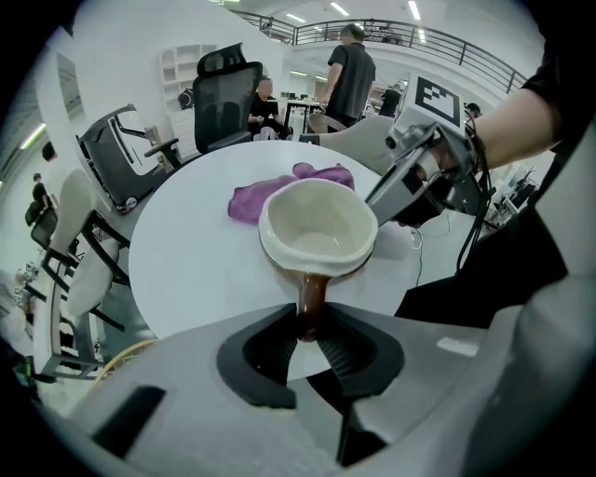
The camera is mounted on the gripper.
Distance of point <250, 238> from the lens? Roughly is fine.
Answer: The camera is 18 cm from point <250, 238>.
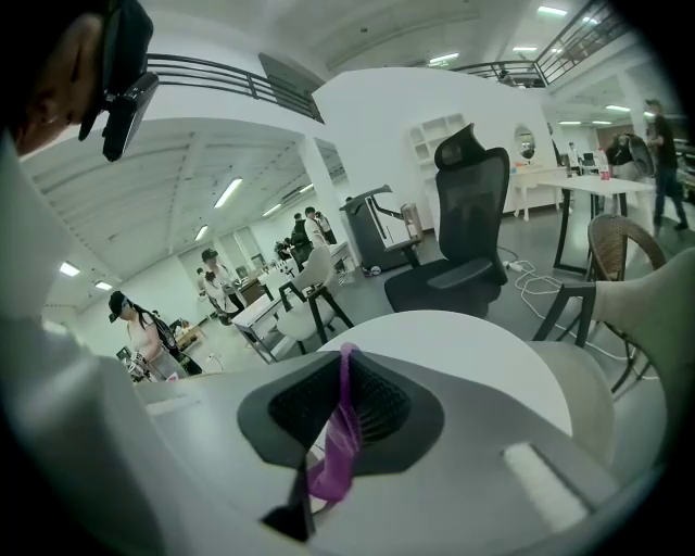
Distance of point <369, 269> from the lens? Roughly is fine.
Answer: The camera is 250 cm from point <369, 269>.
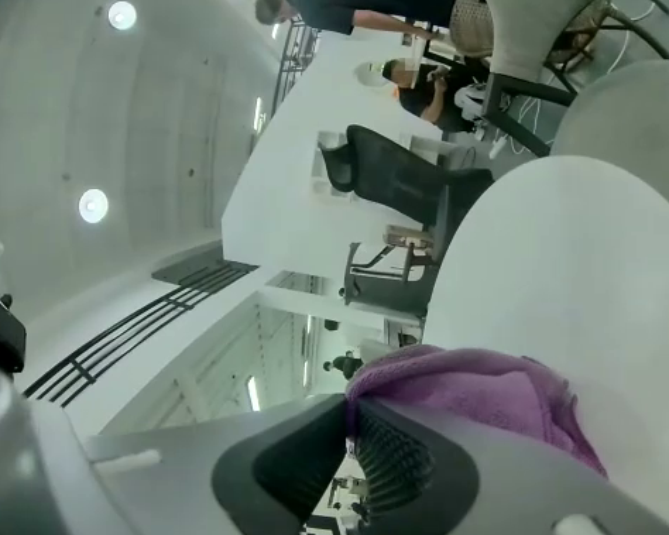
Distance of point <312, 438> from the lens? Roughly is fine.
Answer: The camera is 7 cm from point <312, 438>.
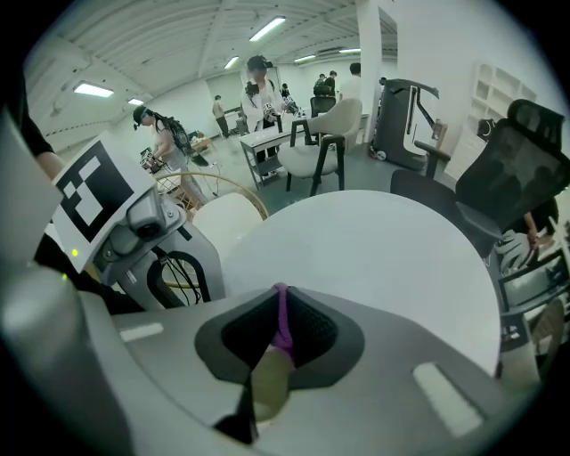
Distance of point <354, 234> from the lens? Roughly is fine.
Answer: The camera is 21 cm from point <354, 234>.
